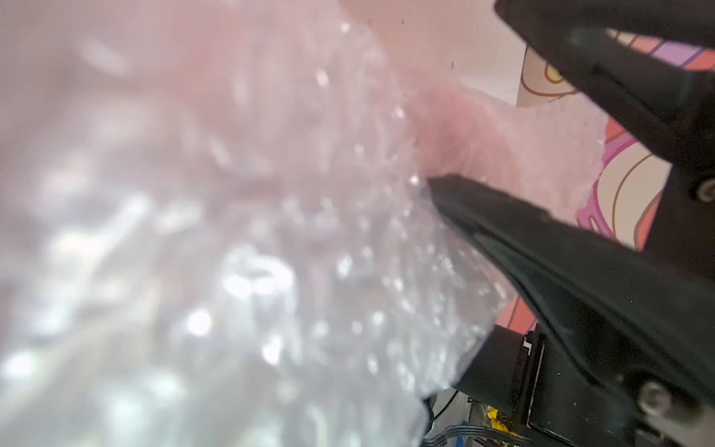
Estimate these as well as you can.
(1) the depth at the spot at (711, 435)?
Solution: approx. 3.7 inches
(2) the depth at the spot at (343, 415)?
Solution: approx. 3.3 inches
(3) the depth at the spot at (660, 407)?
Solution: approx. 3.9 inches
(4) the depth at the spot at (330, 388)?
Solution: approx. 3.2 inches
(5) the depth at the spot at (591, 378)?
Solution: approx. 4.6 inches
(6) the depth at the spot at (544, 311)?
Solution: approx. 4.2 inches
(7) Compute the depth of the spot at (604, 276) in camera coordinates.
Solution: approx. 3.1 inches
